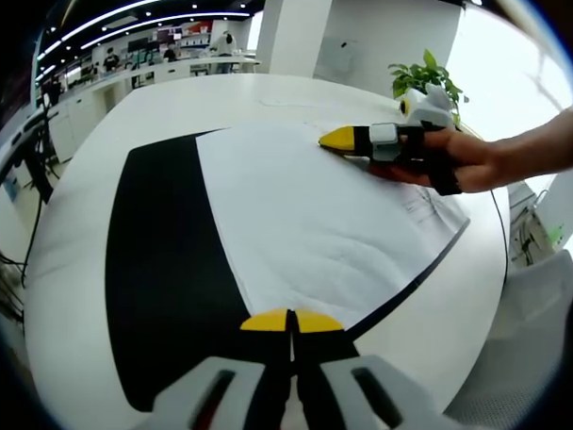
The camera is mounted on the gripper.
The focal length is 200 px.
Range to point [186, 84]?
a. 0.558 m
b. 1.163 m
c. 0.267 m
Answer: a. 0.558 m
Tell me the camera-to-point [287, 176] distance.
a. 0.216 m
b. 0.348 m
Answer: a. 0.216 m
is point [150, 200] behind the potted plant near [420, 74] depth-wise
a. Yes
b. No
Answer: b. No
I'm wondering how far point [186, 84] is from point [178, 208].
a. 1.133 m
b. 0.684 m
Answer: b. 0.684 m
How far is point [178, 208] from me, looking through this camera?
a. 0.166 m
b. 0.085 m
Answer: a. 0.166 m
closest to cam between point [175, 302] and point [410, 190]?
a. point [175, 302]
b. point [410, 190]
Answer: a. point [175, 302]
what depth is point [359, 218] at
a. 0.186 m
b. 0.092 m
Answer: a. 0.186 m
